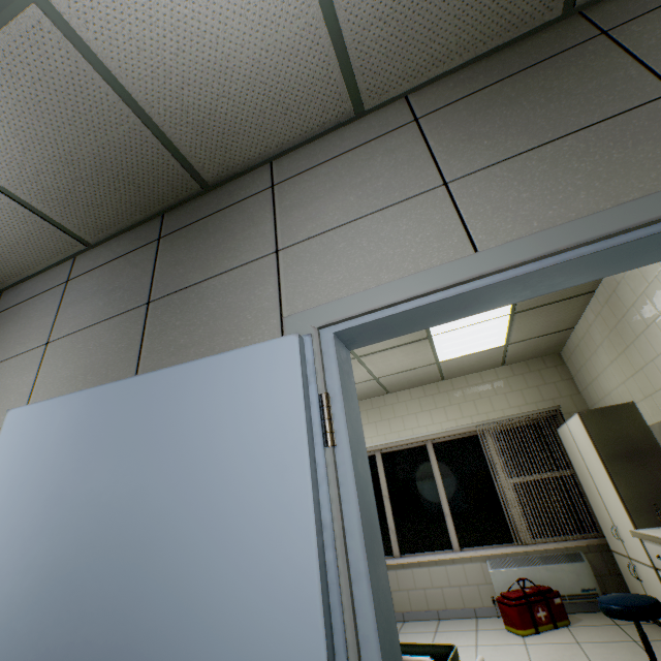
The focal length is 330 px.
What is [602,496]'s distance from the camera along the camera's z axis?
150 inches

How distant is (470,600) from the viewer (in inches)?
181

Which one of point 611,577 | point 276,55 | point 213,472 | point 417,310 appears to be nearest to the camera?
point 213,472

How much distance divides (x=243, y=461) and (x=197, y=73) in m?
1.71

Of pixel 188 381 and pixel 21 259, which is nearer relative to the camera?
pixel 188 381

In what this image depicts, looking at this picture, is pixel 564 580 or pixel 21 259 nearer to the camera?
pixel 21 259

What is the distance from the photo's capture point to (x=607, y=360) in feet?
13.1

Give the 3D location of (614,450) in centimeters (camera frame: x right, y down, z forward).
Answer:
(305, 130, 356)

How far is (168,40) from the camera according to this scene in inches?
55.7

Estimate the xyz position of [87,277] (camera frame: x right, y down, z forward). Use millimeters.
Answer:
(-1629, -356, 2213)

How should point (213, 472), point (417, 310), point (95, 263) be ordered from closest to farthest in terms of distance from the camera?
point (213, 472) < point (417, 310) < point (95, 263)

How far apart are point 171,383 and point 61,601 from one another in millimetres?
738

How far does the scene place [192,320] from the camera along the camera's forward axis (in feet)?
5.38

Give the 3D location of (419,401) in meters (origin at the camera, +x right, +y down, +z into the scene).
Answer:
(1.61, 1.28, 5.96)

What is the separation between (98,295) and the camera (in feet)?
6.77

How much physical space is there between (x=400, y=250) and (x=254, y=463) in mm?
961

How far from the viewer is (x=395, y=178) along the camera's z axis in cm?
152

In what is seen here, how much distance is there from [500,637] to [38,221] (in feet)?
19.3

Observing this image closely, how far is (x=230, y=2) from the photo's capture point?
1.34 metres

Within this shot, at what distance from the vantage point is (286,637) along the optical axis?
0.84 m

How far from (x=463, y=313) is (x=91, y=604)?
1579 millimetres

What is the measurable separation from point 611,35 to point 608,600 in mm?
3779

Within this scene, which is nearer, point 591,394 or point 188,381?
point 188,381
